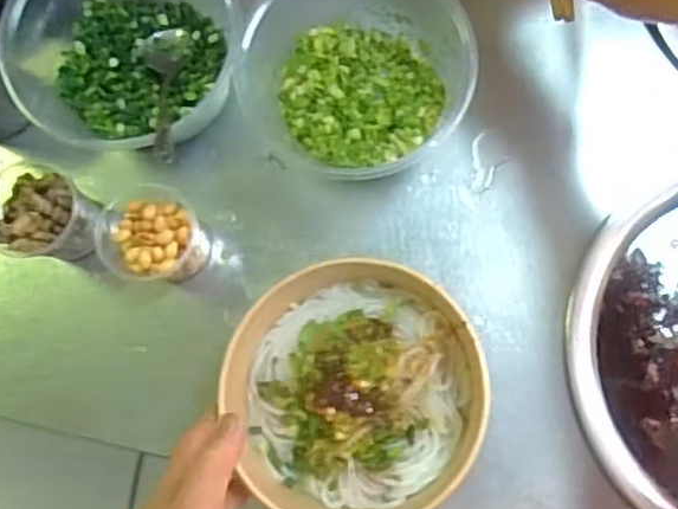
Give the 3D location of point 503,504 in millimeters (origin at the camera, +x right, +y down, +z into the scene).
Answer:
(101, 153, 461)

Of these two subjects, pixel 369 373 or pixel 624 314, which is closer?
pixel 369 373

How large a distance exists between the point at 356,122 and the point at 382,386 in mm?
177

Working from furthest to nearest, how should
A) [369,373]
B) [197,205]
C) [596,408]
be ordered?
[197,205]
[596,408]
[369,373]

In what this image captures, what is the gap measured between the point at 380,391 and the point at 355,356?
24 millimetres

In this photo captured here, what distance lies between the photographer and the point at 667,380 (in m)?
0.489

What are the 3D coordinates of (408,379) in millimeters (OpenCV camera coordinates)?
(40, 71, 433)

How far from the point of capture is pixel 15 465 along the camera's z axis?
55.10 inches

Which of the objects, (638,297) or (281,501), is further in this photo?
(638,297)

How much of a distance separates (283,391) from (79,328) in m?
0.166

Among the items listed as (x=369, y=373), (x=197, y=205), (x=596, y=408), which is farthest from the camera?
(x=197, y=205)

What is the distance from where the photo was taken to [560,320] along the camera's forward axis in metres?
0.477

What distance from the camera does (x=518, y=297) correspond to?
481 mm

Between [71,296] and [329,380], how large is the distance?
203 millimetres

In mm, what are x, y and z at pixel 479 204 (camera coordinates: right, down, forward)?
(94, -34, 499)

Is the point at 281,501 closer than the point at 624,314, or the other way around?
the point at 281,501

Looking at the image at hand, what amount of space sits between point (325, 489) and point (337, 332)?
90mm

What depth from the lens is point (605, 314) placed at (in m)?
0.493

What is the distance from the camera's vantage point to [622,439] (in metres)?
0.479

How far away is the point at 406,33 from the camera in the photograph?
1.643 ft

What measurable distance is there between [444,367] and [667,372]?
163 mm

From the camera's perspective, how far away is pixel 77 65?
0.519m

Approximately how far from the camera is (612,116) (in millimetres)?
611
